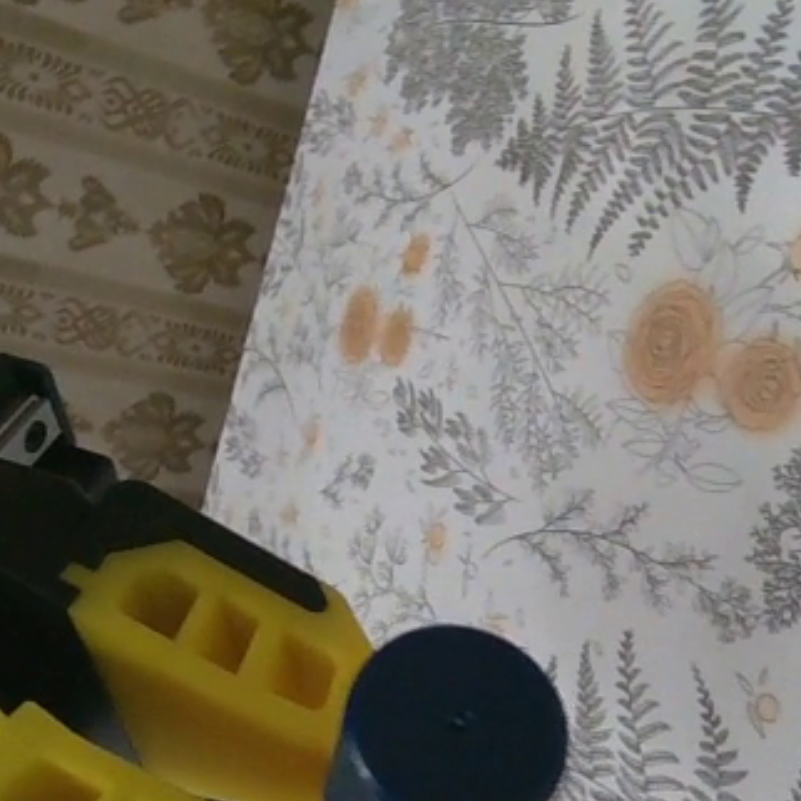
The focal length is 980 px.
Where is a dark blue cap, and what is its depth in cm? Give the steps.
Location: (449, 767)
Edge pixels: (341, 740), (551, 793)
Size in pixels = sqrt((551 - 341)^2 + (793 - 740)^2) = 217 px
True size: about 2.3 cm
Distance from the camera = focal length * true size / size in pixels = 980 * 2.3 / 217 = 10.4 cm
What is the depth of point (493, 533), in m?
0.377
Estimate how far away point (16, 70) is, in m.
0.568
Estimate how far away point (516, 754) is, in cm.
10.5
